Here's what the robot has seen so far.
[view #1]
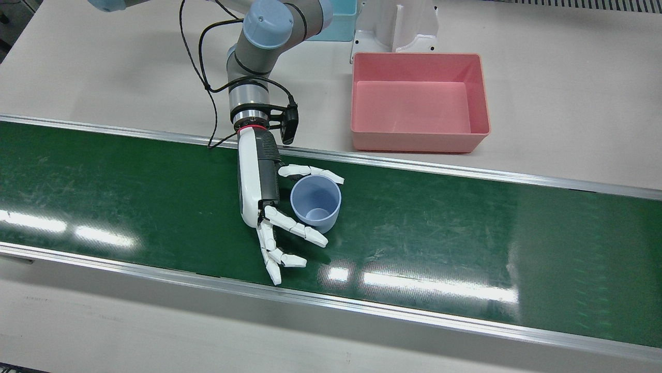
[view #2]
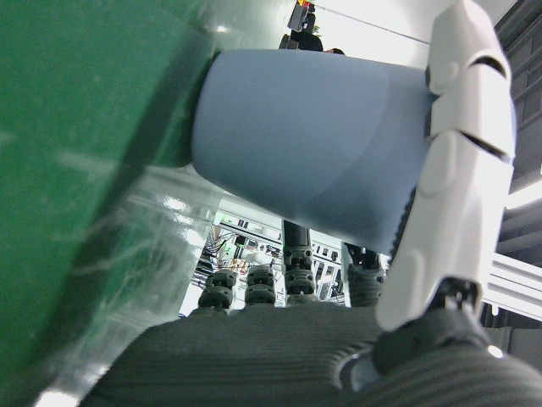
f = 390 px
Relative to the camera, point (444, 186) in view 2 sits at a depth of 0.075 meters.
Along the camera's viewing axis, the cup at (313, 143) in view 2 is 0.118 meters out.
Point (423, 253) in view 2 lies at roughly 0.073 meters from the camera.
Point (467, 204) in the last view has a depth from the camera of 0.072 meters.
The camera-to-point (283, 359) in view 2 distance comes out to 0.084 meters.
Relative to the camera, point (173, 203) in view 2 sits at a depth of 0.153 meters.
